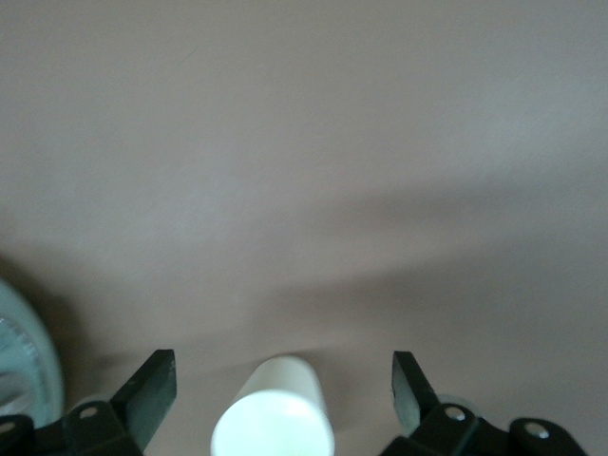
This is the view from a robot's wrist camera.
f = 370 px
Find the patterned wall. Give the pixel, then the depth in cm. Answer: Patterned wall not visible
